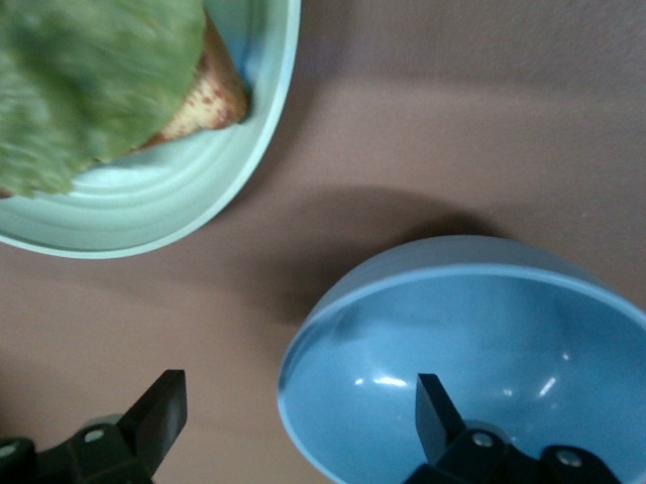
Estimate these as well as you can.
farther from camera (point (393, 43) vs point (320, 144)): Point (320, 144)
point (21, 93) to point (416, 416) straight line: 16.8 centimetres
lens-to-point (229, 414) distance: 25.0 centimetres
